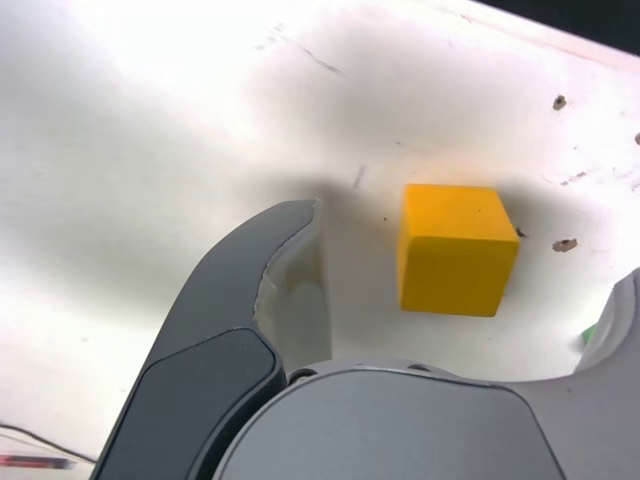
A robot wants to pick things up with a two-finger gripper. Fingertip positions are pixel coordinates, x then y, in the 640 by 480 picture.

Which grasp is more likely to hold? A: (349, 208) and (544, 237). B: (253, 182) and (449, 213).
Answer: A

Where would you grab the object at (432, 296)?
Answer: [[344, 231], [552, 227]]

